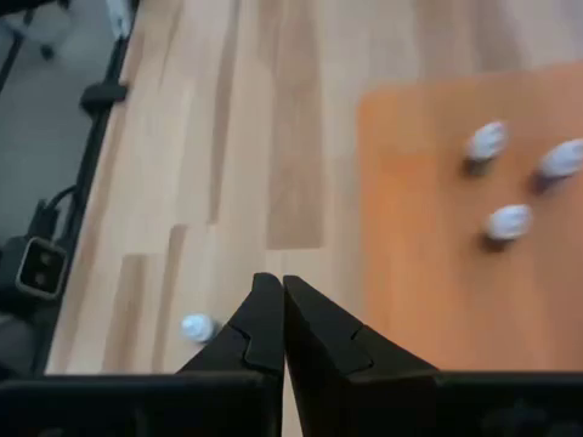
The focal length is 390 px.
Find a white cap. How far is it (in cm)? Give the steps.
Position in the image: (510, 219)
Edge pixels: (509, 205), (509, 239)
Apparent size = 239 - 205 = 34 px
Actual size ≈ 2.1 cm
Distance from the camera = focal length × actual size / apparent size = 390 × 2.1 / 34 = 24.1 cm
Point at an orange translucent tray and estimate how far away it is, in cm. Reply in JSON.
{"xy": [518, 308], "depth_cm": 24.9}
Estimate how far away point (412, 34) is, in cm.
36.8
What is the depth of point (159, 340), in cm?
31.1
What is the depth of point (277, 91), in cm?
38.7
